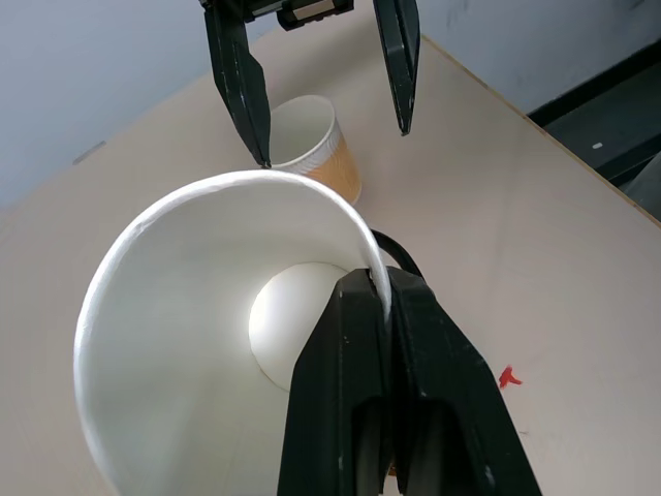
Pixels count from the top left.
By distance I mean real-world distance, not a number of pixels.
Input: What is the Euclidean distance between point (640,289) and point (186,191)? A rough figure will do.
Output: 267mm
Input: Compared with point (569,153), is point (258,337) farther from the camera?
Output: no
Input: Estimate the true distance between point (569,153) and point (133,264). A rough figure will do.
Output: 314mm
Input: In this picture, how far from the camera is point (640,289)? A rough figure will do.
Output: 237mm
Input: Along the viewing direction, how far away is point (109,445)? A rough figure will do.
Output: 77mm
